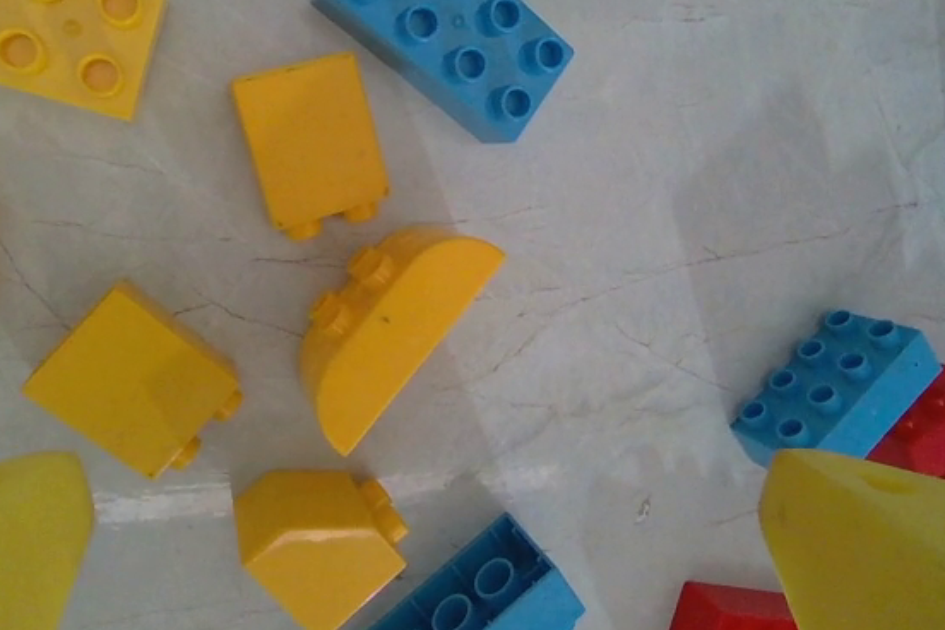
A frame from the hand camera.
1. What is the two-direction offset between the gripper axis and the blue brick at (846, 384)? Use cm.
14.3 cm to the right and 7.2 cm down
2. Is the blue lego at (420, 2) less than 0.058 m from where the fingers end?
no
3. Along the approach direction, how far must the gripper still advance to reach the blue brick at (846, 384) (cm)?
11.1 cm
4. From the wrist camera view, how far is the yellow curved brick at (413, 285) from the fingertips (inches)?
2.9 in
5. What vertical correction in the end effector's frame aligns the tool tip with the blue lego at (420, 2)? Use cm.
5.0 cm up
